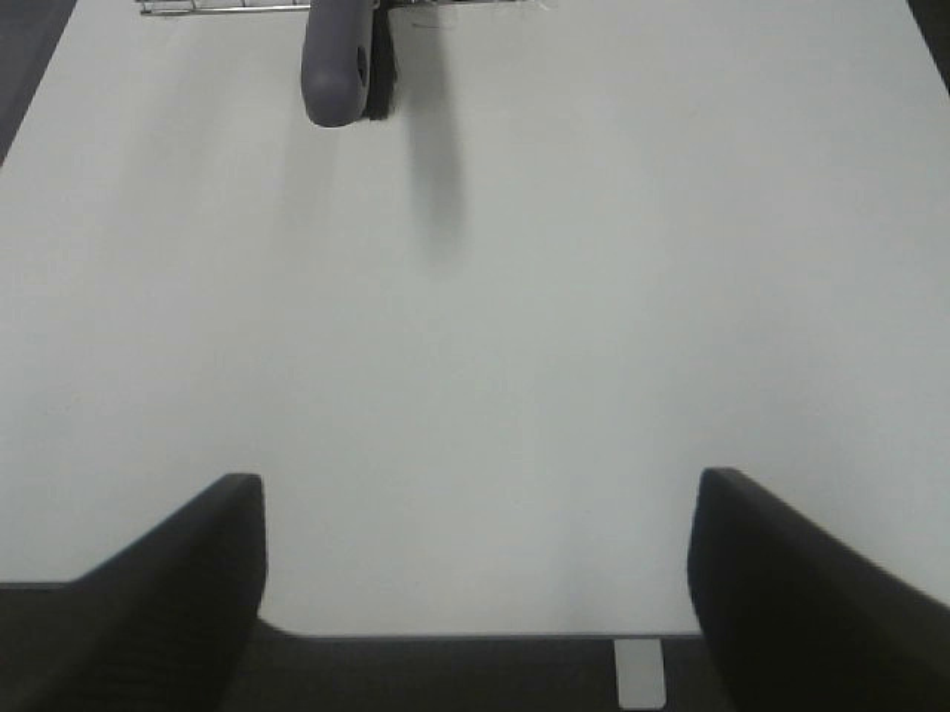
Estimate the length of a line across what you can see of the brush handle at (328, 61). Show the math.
Physical size ≈ 3.0 cm
Endpoints: (303, 59), (368, 65)
Size in pixels = √((368 - 303)² + (65 - 59)²) = 65 px
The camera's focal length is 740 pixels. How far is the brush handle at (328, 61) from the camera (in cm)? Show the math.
Distance = focal length × physical size / size in pixels = 740 × 3.0 / 65 = 34.2 cm
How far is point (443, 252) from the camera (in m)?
0.44
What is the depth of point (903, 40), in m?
0.52
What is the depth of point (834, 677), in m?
0.08
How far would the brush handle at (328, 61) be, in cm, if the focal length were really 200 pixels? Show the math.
Distance = focal length × physical size / size in pixels = 200 × 3.0 / 65 = 9.2 cm
